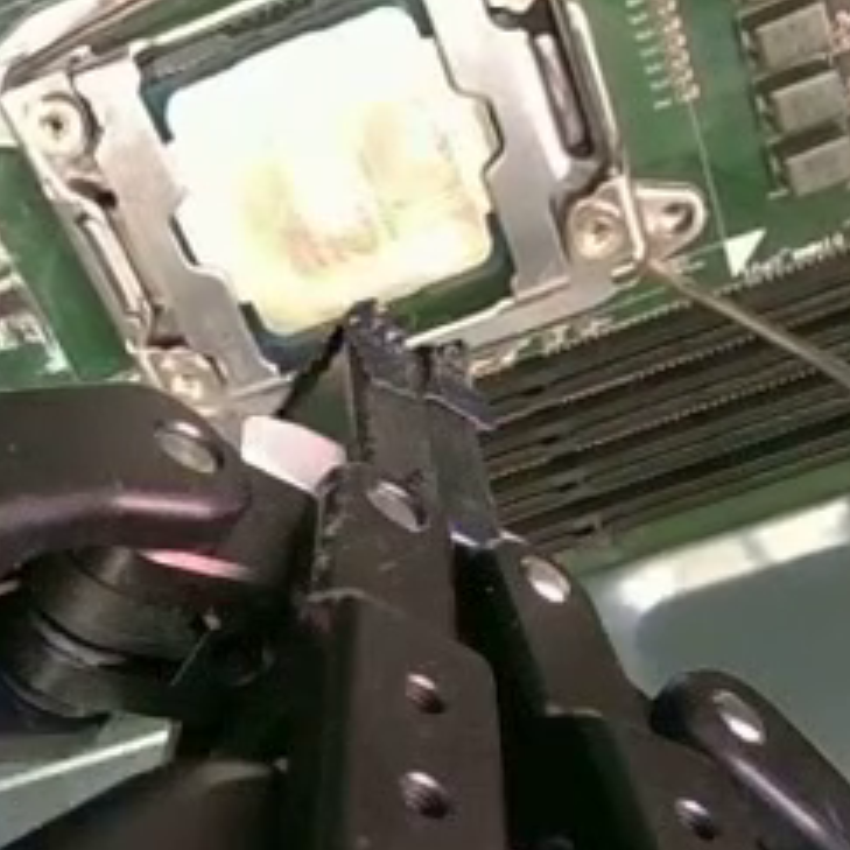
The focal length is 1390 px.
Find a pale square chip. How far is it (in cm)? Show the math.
Location: (330, 159)
Edges: (181, 224), (489, 121)
Size in the image = √((489 - 181)² + (224 - 121)²) = 325 px
Actual size ≈ 4.8 cm
Depth = focal length · actual size / size in the image = 1390 · 4.8 / 325 = 20.5 cm
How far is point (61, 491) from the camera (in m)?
0.098
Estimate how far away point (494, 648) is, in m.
0.115
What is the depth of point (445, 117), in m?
0.203
